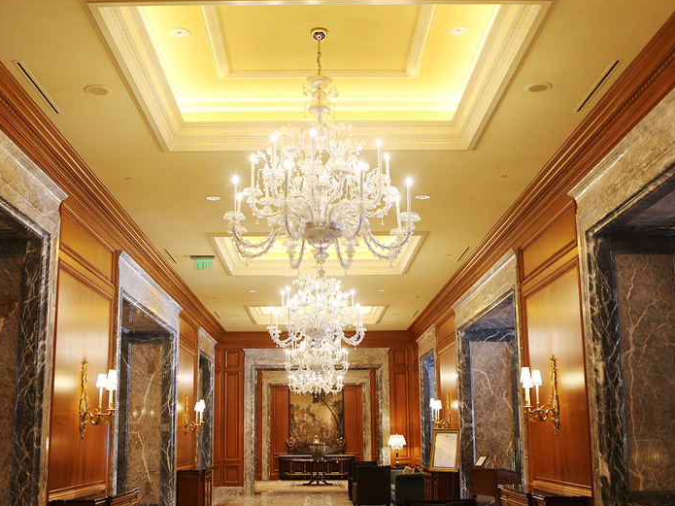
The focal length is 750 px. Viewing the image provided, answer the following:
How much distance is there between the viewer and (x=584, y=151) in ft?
21.8

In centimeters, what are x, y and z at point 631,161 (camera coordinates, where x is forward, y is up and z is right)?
(571, 69, 221)

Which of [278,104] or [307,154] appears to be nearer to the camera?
[307,154]

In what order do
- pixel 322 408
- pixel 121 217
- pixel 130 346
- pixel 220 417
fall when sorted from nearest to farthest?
pixel 121 217 < pixel 130 346 < pixel 220 417 < pixel 322 408

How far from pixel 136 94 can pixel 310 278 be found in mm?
5436

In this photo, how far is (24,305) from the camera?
21.2ft

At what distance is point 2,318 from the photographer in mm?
6444

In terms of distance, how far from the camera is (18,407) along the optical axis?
629 cm

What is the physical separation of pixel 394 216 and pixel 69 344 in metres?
4.24

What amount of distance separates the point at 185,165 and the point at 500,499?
515cm

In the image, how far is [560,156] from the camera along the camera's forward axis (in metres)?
7.03

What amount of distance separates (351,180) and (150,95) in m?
1.99

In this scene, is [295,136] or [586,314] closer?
[295,136]

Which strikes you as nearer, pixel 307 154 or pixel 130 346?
pixel 307 154

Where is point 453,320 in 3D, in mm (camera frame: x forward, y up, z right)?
(13666, -1210, 2086)

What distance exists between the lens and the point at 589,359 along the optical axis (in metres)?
6.62

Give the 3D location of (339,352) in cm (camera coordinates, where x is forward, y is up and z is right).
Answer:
(1325, -174, 3)

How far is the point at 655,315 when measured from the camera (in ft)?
21.0

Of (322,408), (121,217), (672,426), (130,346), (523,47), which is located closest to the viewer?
(523,47)

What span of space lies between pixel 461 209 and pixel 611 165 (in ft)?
9.61

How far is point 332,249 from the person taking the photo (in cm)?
1358

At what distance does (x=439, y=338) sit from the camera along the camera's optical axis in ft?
50.0

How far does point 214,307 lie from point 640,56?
11.9 m
